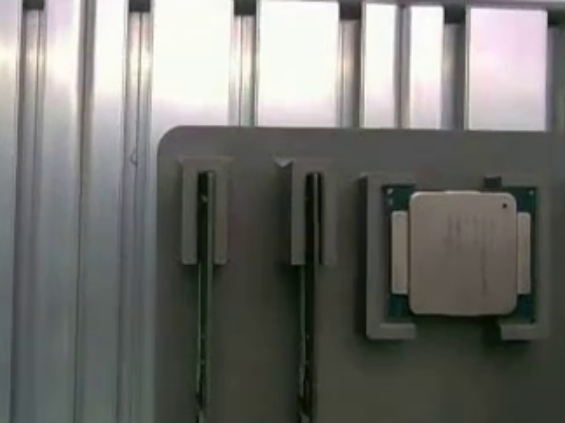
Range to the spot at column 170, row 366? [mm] It's roughly 242 mm from the lens.
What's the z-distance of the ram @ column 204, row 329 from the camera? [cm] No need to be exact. The depth is 24 cm.
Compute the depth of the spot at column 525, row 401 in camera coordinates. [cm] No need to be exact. Somewhere near 26 cm.
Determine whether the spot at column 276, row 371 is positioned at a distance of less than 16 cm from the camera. No.
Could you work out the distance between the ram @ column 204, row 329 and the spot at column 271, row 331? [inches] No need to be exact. They're about 1 in apart.
